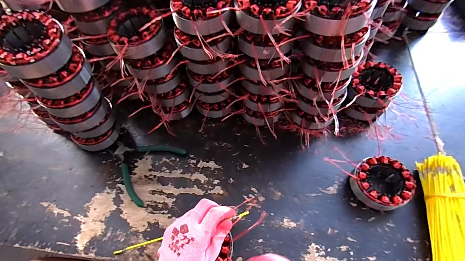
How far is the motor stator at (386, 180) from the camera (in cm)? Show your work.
Edges: (349, 184), (416, 184)
Physical size: about 11.4 cm
Size in pixels = 416 - 349 = 67 px
Focal length: about 230 px
Distance = focal length * physical size / size in pixels = 230 * 11.4 / 67 = 39.1 cm
